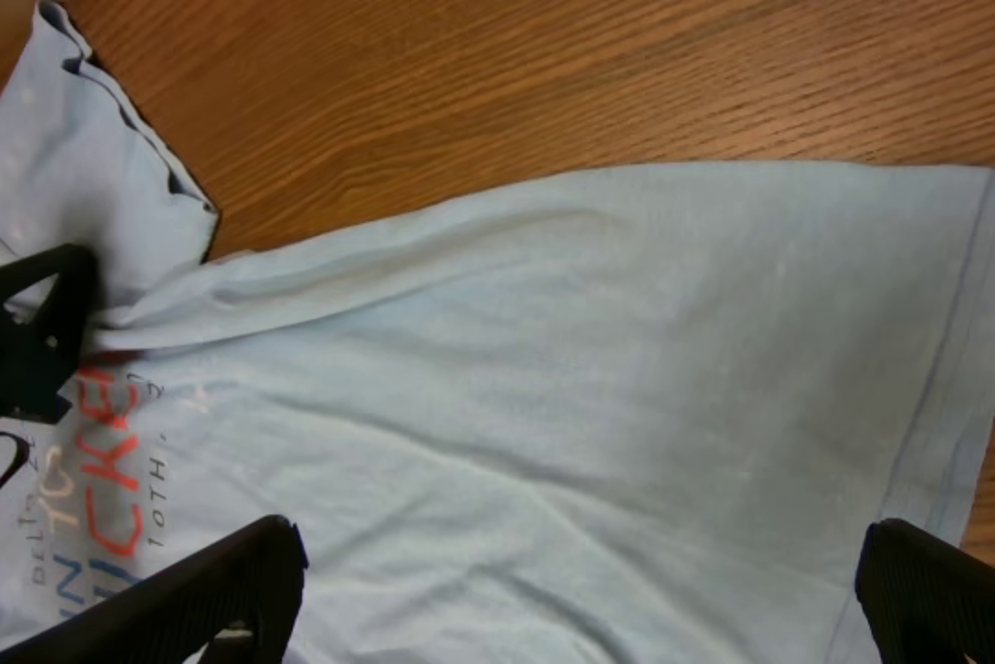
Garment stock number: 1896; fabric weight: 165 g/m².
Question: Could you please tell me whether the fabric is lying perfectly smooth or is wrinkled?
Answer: The fabric is wrinkled, with several creases and folds running across it.

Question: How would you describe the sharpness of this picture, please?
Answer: Somewhat soft and slightly blurry.

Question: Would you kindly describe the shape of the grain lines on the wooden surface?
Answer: Long, thin, roughly parallel streaks.

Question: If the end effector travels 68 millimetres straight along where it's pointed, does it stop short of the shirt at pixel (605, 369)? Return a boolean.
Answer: True

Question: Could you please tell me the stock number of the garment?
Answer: The garment's stock number is 1896.

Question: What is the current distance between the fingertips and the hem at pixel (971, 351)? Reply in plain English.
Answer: About 182 millimetres.

